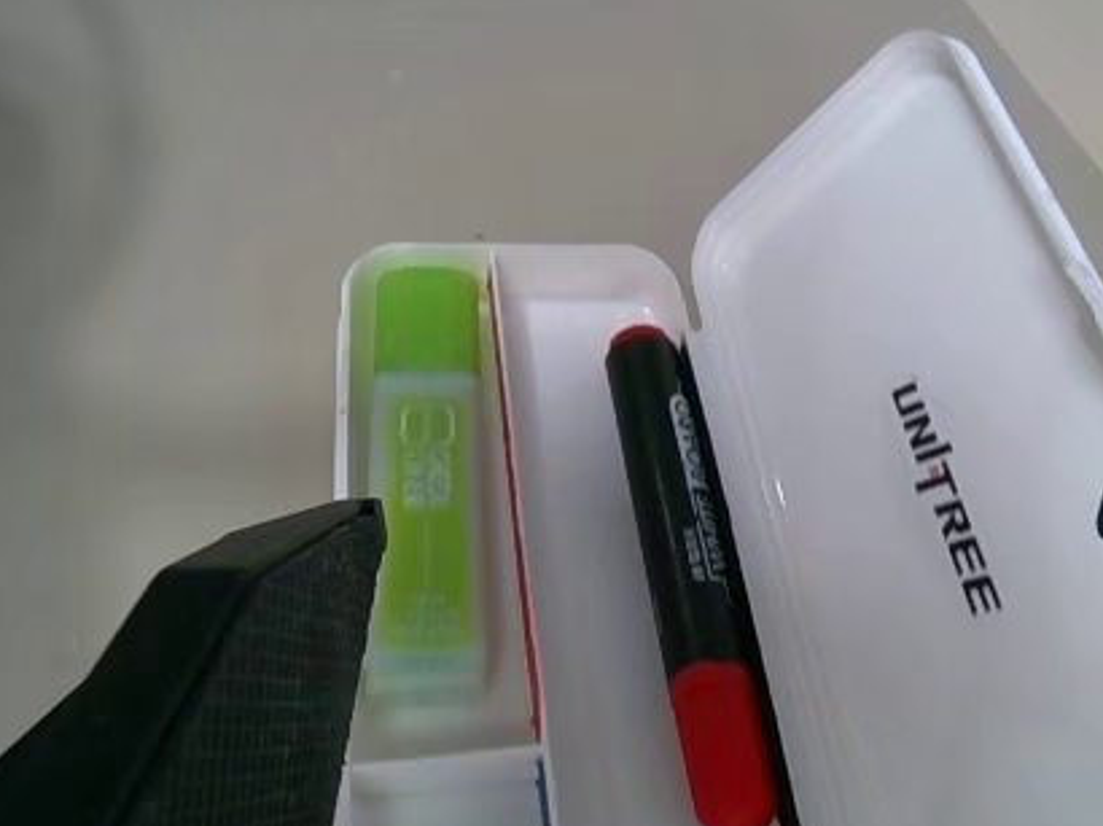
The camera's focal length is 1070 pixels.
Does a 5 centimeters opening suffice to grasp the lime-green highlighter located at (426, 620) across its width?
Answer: Yes
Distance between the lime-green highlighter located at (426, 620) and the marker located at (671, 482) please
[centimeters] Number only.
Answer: 6.4
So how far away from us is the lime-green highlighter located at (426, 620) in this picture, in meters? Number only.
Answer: 0.223
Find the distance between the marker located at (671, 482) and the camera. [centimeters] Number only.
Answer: 24.9
